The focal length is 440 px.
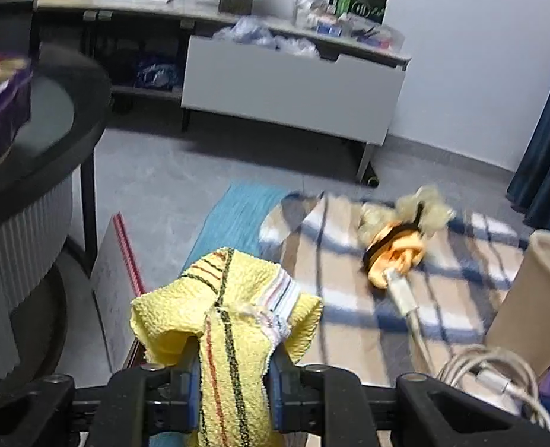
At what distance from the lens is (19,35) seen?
54.4 centimetres

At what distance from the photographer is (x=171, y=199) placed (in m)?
1.15

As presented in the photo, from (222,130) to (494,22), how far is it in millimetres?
1143

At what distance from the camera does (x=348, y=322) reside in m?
0.34

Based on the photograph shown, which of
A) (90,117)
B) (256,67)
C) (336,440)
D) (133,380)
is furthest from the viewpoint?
(256,67)

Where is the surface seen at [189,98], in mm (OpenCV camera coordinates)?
(-233, -350, 1189)

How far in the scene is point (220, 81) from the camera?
1.16 metres

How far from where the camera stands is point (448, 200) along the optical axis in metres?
1.53

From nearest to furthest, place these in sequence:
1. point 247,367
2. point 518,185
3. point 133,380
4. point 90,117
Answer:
point 133,380, point 247,367, point 90,117, point 518,185

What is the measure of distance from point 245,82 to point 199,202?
0.35m

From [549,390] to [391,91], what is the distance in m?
1.04

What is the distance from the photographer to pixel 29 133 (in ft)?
1.26

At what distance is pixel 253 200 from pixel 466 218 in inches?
10.63

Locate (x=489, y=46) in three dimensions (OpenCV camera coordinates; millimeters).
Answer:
(853, -696, 1497)

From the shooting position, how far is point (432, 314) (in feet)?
1.23

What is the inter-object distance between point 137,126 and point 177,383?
147.0cm

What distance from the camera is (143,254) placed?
0.95m

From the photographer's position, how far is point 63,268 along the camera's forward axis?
2.713 ft

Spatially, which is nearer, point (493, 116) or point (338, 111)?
point (338, 111)

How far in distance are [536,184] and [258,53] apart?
1.19 meters

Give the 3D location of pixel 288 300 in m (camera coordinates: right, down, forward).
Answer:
(0.005, 0.026, 0.150)

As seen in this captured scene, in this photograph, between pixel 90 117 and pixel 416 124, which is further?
pixel 416 124

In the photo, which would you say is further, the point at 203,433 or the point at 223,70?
the point at 223,70
